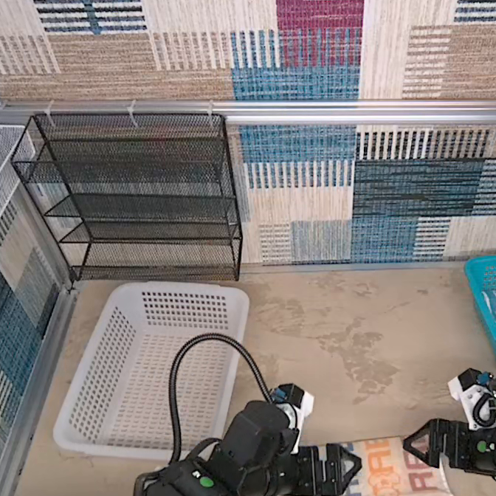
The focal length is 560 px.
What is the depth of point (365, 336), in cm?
111.2
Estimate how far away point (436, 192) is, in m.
1.135
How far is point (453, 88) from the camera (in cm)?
95.6
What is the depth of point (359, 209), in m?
1.159
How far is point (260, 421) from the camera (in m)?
0.638
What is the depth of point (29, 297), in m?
1.126
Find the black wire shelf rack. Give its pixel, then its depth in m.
(125, 195), 1.119 m
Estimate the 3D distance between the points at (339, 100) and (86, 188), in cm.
52.2
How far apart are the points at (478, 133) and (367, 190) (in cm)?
23.3
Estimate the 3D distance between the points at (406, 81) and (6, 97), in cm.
67.6
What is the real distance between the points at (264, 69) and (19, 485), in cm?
80.9
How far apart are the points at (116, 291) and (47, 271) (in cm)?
25.1
